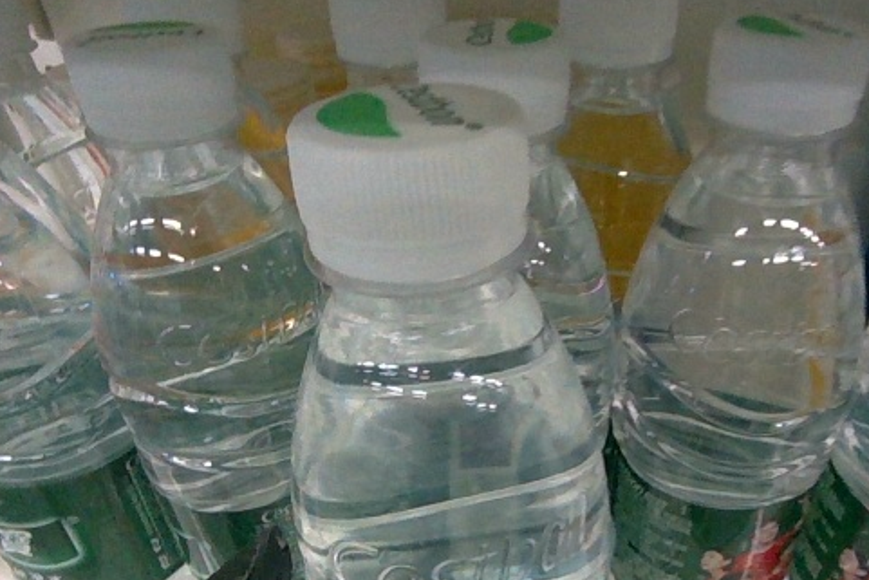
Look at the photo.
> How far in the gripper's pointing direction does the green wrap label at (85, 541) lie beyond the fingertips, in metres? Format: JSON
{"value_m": 0.083}
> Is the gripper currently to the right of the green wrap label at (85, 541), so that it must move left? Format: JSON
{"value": true}
